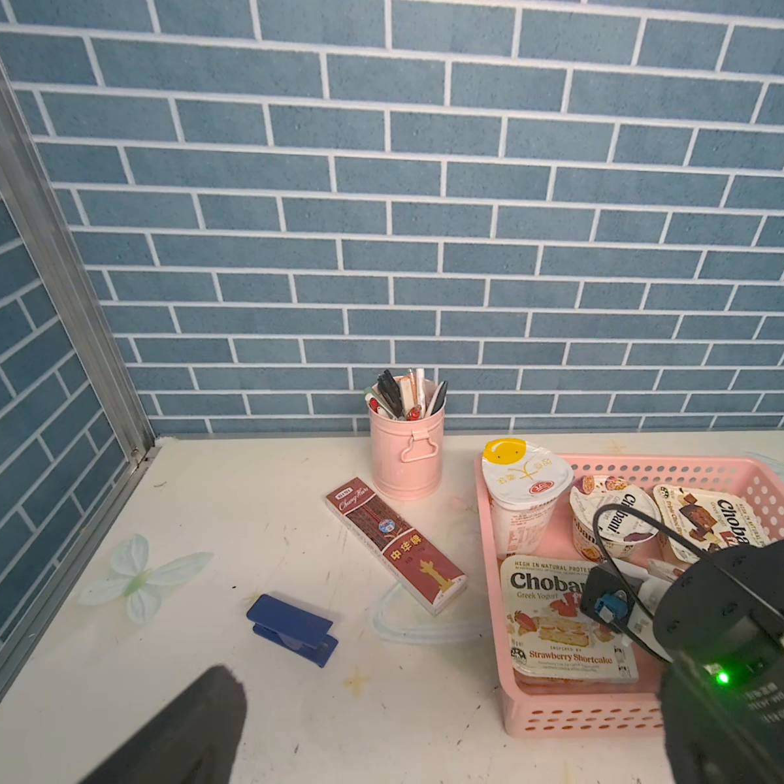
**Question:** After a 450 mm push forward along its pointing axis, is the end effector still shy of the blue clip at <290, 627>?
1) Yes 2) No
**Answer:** 2

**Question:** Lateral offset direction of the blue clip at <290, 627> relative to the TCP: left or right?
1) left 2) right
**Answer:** 1

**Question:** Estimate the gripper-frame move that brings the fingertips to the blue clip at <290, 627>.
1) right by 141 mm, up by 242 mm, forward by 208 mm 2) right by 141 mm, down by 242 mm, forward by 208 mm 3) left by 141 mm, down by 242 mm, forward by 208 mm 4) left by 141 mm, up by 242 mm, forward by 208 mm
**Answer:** 3

